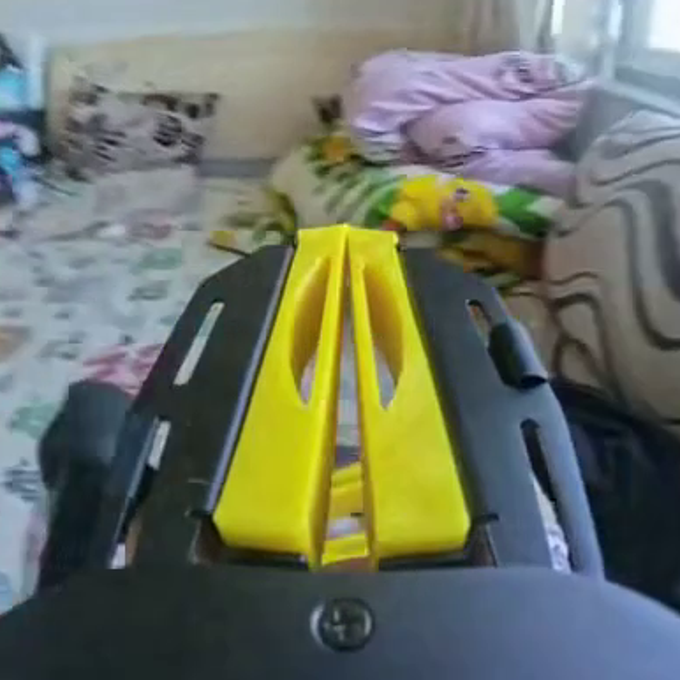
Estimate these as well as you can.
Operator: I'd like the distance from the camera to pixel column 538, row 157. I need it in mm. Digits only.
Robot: 942
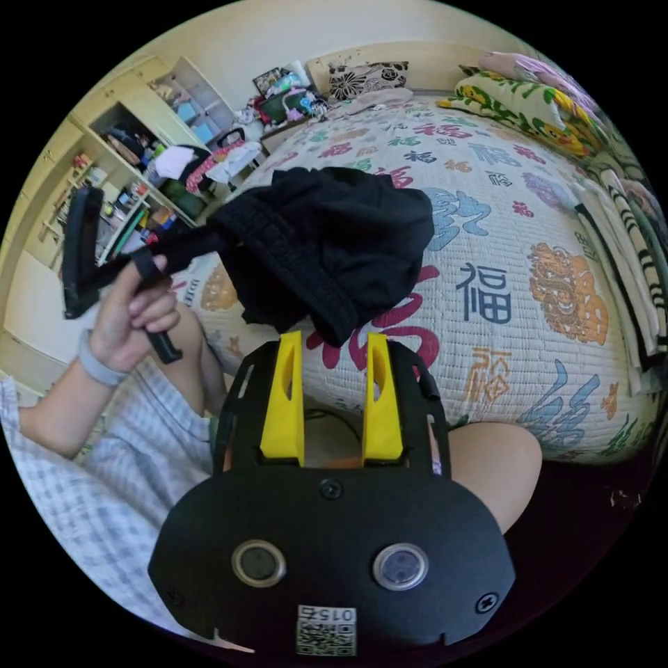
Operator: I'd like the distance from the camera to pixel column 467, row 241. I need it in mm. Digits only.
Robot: 228
